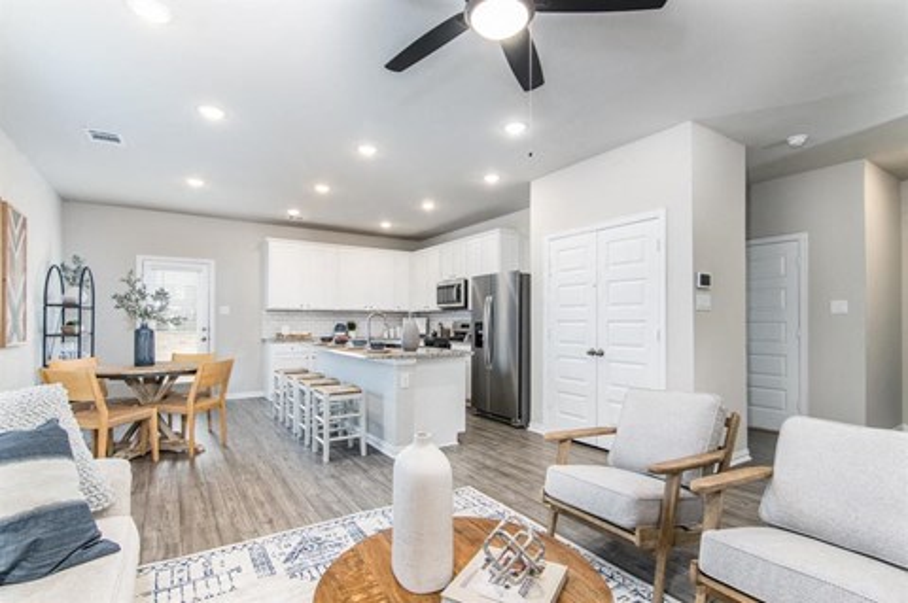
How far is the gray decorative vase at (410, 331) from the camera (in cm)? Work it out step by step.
Opposite edges: (410, 316), (410, 351)
Physical size ≈ 34.0 cm
Size in pixels = 351 − 316 = 35 px
Focal length ≈ 440 px
Distance = focal length × physical size ÷ size in pixels = 440 × 34.0 ÷ 35 = 427.4 cm
